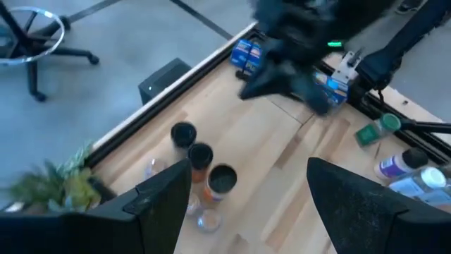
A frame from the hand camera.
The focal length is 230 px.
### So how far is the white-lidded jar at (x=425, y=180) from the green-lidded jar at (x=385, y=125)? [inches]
Measured in 3D, the distance from the white-lidded jar at (x=425, y=180) to the green-lidded jar at (x=385, y=125) is 5.5 in.

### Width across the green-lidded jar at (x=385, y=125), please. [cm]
The real width of the green-lidded jar at (x=385, y=125) is roughly 4.3 cm.

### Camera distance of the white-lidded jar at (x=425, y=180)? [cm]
The white-lidded jar at (x=425, y=180) sits 49.5 cm from the camera.

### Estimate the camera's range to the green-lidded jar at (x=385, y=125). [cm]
From the viewpoint of this photo, the green-lidded jar at (x=385, y=125) is 54.3 cm away.

